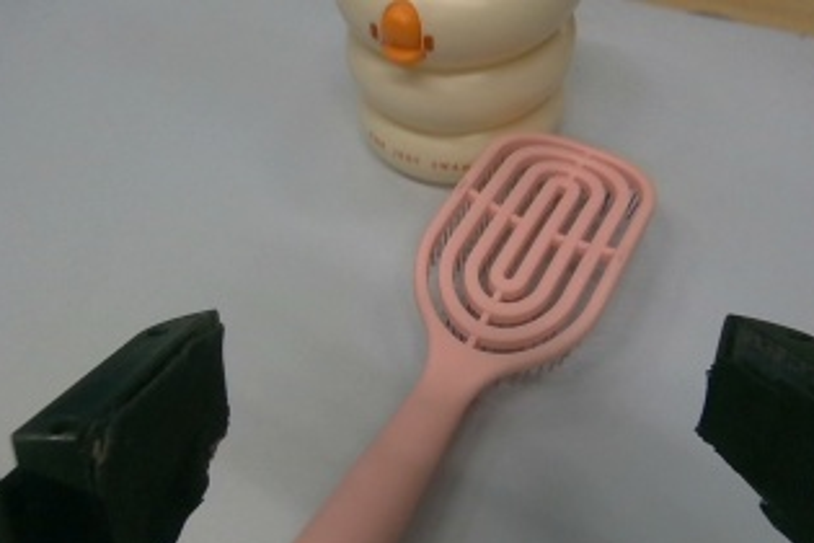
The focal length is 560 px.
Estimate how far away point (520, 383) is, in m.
0.221
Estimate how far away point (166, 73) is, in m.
0.342
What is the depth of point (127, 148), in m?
0.311
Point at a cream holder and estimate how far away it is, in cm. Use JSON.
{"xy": [456, 78], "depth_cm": 22.7}
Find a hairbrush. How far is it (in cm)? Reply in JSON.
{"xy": [512, 275], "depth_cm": 21.4}
